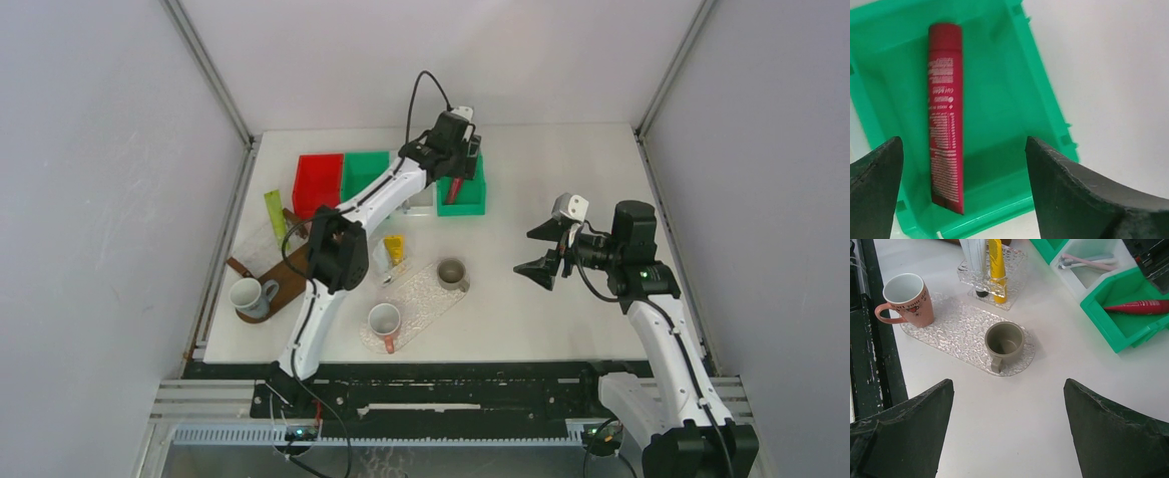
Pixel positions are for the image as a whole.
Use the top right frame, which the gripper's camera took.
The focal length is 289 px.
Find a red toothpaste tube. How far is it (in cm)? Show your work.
Position in the image: (945, 114)
Edge pixels: (945, 23), (946, 208)
Size in pixels = sqrt((946 - 945)^2 + (208 - 23)^2) = 185 px
Real size ≈ 14.3 cm
Distance = focal length * real size / size in pixels = 289 * 14.3 / 185 = 22.3 cm
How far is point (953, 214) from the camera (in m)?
0.220
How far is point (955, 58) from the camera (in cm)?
22.4
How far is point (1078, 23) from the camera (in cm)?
26.3
